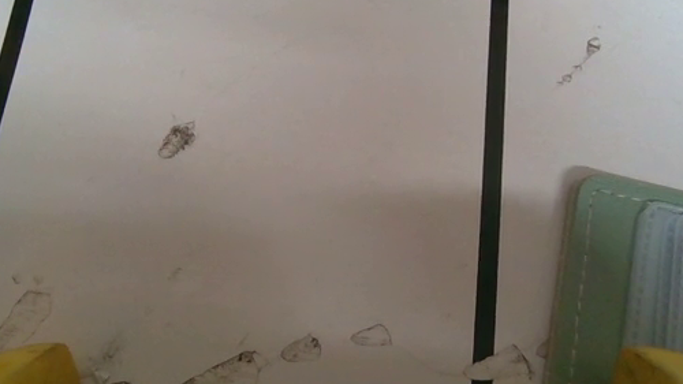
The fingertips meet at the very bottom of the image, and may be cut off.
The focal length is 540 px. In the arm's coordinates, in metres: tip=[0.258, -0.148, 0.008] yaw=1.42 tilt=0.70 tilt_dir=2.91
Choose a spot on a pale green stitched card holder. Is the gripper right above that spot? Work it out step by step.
Pale green stitched card holder: at (679, 310)
Spot straight below the gripper: (341, 370)
Error right in the image ≈ 0.065 m
Error up in the image ≈ 0.011 m
Image right, in the arm's axes = (cos(yaw), sin(yaw)) = (cos(1.42), sin(1.42)) = (0.150, 0.989)
Image up, in the arm's axes = (-sin(yaw), cos(yaw)) = (-0.989, 0.150)
Move = error right · image right + error up · image up = 0.065 · (0.150, 0.989) + 0.011 · (-0.989, 0.150) = (-0.001, 0.066) m
New position = tip + move = (0.258, -0.148) + (-0.001, 0.066) = (0.257, -0.082) m
Distance to move = √((-0.001)² + 0.066²) = 0.066 m
Lined up (within 0.02 m)? 0.066 ≥ 0.02, so no
